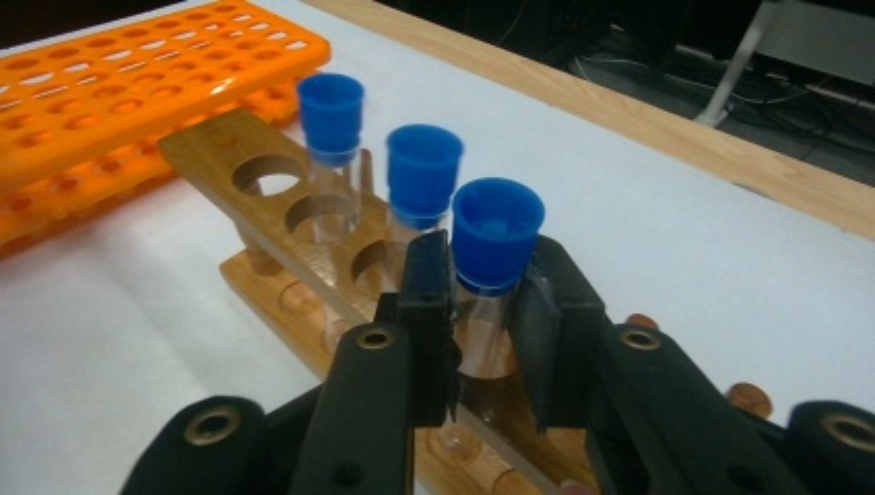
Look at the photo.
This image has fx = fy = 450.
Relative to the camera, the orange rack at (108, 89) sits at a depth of 25.8 cm.
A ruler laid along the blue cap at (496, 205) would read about 2.0 cm.
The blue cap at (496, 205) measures 1.4 cm across.
